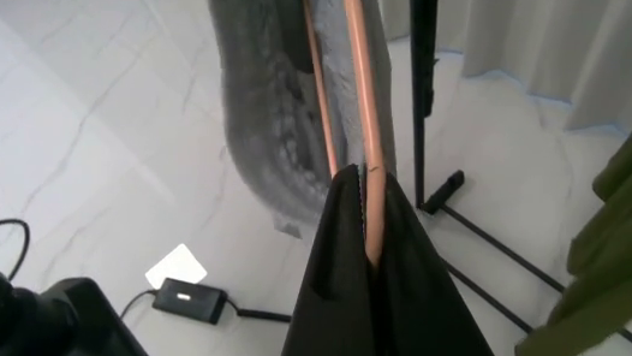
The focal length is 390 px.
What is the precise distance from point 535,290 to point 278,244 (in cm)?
73.2

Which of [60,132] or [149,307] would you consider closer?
[149,307]

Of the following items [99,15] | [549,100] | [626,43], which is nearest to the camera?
[626,43]

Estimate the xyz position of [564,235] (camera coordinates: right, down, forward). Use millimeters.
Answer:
(683, 157, 1032)

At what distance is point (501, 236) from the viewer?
1.073 metres

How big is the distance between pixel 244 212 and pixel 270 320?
0.373 metres

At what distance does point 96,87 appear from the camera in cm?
182.6

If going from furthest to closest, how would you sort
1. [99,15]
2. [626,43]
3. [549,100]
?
[99,15] > [549,100] > [626,43]

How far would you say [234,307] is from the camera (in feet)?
3.680

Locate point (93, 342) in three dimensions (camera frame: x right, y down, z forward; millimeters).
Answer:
(-266, 196, 459)

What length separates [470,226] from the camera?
3.617ft

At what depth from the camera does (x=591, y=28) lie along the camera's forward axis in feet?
3.296

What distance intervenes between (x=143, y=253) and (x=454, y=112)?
1.156m

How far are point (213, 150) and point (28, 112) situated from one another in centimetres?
103.8

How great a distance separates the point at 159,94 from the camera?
1704mm

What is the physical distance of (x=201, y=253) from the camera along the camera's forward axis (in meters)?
1.238

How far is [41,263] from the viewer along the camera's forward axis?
1331 mm

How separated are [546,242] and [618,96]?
45.5 centimetres

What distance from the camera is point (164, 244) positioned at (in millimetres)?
1279

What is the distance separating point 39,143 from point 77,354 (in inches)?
61.90

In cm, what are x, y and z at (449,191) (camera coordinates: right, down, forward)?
(40.2, 4.1, 115.0)

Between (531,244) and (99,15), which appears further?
(99,15)

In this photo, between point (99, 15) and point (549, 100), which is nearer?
point (549, 100)
